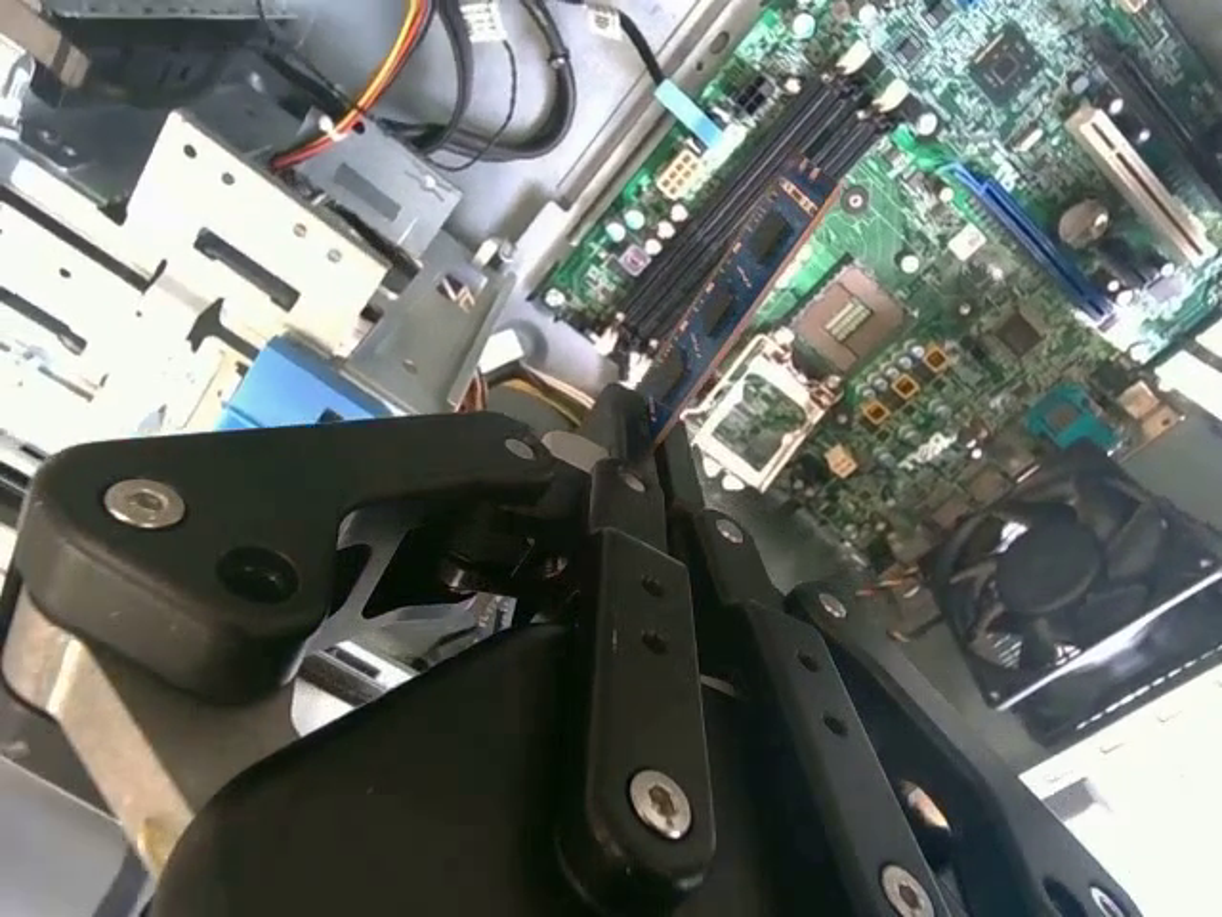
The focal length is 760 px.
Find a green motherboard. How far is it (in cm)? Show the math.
Location: (986, 371)
Edge pixels: (730, 58), (1174, 420)
Apparent size = √((1174 - 730)² + (420 - 58)²) = 573 px
Physical size ≈ 25.0 cm
Distance = focal length × physical size / apparent size = 760 × 25.0 / 573 = 33.2 cm
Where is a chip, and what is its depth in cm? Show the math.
Location: (1007, 65)
Edge pixels: (986, 46), (1027, 86)
Apparent size = √((1027 - 986)² + (86 - 46)²) = 57 px
Physical size ≈ 2.3 cm
Distance = focal length × physical size / apparent size = 760 × 2.3 / 57 = 30.7 cm
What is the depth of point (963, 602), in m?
0.323
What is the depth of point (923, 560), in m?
0.356
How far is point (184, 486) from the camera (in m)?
0.074
